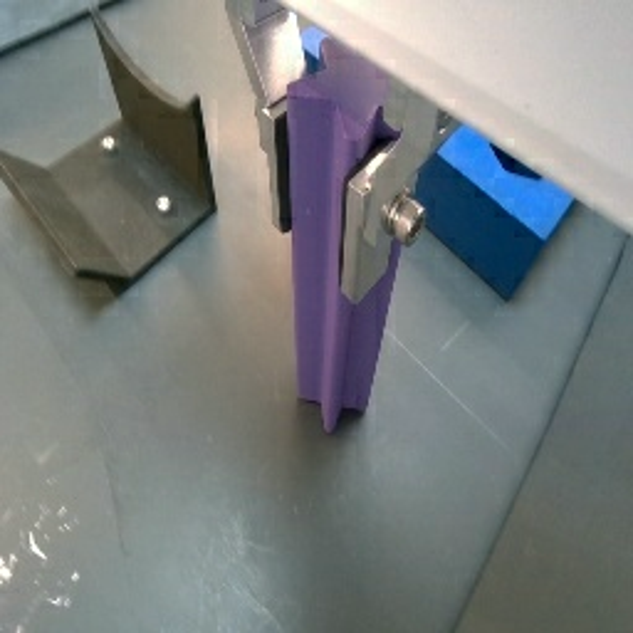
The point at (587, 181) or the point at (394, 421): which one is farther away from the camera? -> The point at (394, 421)
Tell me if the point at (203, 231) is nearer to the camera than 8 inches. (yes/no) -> No
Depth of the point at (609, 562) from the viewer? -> About 7.5 inches
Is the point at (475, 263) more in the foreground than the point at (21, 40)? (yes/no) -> Yes
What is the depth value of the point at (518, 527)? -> About 7.9 inches
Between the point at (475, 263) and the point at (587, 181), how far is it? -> About 9.1 inches
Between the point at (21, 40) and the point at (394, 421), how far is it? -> About 17.8 inches
